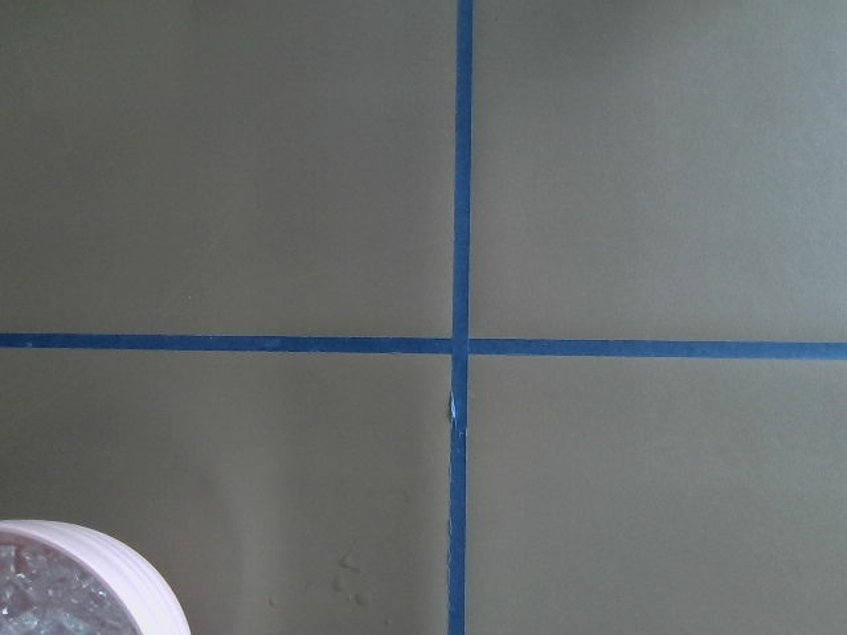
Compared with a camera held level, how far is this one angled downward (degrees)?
About 83 deg.
